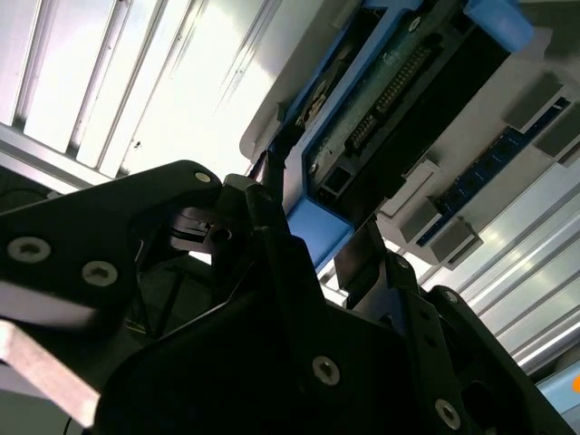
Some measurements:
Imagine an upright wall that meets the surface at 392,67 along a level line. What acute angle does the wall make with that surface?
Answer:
3 deg
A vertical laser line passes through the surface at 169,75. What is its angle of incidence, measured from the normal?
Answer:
0 deg
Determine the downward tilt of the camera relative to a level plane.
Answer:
59 deg
